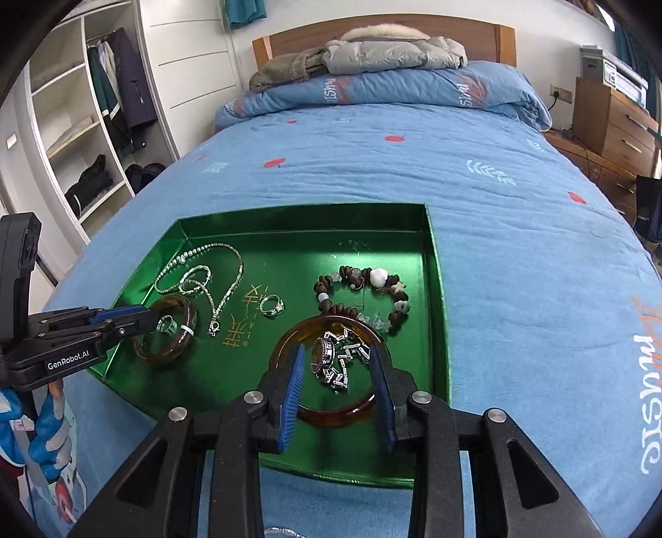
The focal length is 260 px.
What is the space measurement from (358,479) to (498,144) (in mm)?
667

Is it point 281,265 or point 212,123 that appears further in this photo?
point 212,123

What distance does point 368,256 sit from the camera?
0.742 ft

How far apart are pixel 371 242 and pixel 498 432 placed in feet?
0.665

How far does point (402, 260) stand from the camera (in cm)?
21.9

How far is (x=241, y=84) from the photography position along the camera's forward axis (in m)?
1.342

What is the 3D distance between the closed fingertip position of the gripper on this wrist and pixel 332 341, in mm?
35

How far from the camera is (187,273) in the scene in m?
0.244

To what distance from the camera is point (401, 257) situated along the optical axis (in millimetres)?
220

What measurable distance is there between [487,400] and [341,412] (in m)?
0.093

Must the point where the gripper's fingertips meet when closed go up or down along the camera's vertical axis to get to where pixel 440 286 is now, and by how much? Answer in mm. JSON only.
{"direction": "up", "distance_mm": 34}

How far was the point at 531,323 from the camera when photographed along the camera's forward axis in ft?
0.517

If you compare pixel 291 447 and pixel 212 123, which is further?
pixel 212 123

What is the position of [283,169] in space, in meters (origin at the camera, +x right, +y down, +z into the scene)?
(-0.094, -0.197, 0.410)

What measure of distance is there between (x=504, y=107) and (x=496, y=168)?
2.356ft

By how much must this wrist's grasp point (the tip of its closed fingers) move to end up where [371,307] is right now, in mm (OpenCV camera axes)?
(24, -18, 60)

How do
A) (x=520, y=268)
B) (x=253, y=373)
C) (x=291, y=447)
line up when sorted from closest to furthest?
(x=291, y=447), (x=253, y=373), (x=520, y=268)

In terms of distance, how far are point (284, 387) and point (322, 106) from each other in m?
1.080

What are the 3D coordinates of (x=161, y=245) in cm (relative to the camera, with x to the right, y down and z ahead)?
(-21.3, -4.5, 25.5)

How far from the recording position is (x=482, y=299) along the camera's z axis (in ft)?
0.595

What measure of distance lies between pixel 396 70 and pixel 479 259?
0.988 metres

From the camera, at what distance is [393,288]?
18.8 centimetres

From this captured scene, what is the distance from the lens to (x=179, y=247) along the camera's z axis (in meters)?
0.284

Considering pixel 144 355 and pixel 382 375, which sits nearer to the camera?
pixel 382 375

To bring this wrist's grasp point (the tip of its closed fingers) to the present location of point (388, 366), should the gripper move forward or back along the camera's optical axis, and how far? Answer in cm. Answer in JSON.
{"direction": "back", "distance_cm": 3.6}

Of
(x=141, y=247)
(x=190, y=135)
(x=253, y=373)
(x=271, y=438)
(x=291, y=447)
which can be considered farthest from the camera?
(x=190, y=135)

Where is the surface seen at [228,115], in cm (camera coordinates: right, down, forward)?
(-54.0, -82.7, 98.1)
